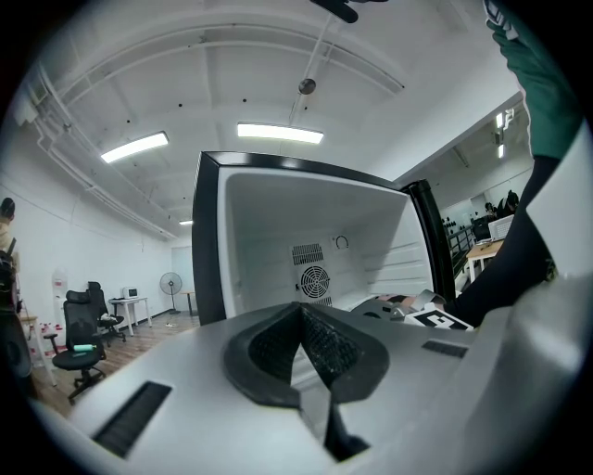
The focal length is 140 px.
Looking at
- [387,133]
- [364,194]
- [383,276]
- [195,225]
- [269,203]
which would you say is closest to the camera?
[195,225]

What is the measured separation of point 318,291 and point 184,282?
16.878 feet

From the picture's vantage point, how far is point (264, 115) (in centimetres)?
186.5

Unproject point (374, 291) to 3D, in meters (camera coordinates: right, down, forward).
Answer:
(0.225, 0.156, 0.358)

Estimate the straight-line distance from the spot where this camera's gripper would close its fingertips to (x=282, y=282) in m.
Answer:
0.21

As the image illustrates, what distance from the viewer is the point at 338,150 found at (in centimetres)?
293.1

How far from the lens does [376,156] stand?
7.182 ft

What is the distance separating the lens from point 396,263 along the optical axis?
300mm

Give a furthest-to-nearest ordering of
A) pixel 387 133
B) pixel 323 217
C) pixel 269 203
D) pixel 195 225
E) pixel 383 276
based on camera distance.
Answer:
pixel 387 133 > pixel 383 276 > pixel 323 217 > pixel 269 203 > pixel 195 225

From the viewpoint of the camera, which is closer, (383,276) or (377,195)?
(377,195)

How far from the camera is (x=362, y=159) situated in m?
2.51

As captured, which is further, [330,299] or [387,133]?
[387,133]

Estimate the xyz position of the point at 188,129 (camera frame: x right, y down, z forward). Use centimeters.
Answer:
(-186.7, -187.0, 167.3)

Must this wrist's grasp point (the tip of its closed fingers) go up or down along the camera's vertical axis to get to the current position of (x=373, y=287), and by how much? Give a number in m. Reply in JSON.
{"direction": "down", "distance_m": 0.090}

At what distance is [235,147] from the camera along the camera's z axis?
240.7cm

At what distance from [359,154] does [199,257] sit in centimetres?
335.1

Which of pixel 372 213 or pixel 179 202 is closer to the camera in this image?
pixel 372 213

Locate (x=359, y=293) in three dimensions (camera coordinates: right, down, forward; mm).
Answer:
(187, 166, 378)

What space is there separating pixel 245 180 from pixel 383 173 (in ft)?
9.22

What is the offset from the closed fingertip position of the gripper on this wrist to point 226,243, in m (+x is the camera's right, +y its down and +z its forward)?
(-0.065, -0.049, -0.004)

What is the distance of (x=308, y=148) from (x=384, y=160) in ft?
5.26

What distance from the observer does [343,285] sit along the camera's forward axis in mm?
371

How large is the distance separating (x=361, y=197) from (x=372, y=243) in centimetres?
19.0

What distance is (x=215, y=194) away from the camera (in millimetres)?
110

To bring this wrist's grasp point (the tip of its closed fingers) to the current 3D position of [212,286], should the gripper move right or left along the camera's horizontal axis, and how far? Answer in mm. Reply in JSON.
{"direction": "left", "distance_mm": 71}

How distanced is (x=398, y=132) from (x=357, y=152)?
3.345ft

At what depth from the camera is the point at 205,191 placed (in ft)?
0.35
